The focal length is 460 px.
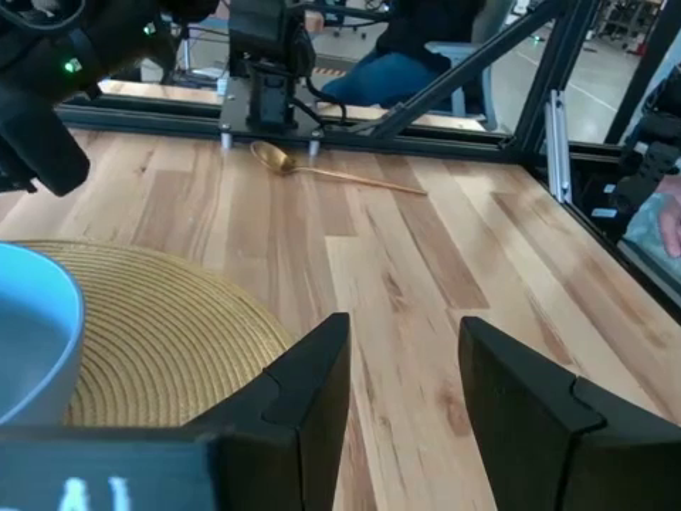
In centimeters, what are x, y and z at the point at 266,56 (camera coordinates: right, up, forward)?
(-8.3, 22.6, 52.7)

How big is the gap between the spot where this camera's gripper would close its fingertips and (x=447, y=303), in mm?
293

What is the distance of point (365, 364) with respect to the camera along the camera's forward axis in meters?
0.323

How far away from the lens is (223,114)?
0.595m

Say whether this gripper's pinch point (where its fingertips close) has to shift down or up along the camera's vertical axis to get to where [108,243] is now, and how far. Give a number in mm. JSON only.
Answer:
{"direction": "up", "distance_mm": 30}

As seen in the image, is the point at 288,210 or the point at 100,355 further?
the point at 288,210

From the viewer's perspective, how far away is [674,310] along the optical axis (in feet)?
1.388

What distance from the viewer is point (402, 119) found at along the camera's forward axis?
24.10 inches

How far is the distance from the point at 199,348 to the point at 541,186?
20.25 inches

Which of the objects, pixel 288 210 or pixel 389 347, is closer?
pixel 389 347

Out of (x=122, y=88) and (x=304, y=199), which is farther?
(x=122, y=88)

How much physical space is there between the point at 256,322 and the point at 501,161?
1.580 feet

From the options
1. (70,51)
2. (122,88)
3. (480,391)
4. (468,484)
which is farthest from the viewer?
(122,88)

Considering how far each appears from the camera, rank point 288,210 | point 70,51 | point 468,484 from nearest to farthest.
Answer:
point 468,484
point 70,51
point 288,210

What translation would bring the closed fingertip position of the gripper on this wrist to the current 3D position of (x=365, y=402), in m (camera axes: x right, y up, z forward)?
(-0.001, -0.075, 0.189)

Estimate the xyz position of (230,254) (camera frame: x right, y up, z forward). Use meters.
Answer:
(-0.094, 0.001, 0.405)

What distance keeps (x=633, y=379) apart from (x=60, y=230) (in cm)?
48.3

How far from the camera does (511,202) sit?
0.570m

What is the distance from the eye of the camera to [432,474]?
26.1 centimetres

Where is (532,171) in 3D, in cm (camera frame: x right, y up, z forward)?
(28.5, 12.5, 66.0)

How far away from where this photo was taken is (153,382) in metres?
0.288

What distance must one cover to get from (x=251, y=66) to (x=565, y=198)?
0.432 metres

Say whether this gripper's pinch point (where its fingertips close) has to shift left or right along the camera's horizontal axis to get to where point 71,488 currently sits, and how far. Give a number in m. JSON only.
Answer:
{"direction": "left", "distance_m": 0.039}

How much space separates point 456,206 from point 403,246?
0.123 metres

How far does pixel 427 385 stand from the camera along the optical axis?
0.314 metres

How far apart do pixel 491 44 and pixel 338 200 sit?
0.284 metres

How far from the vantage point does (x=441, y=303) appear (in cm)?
38.9
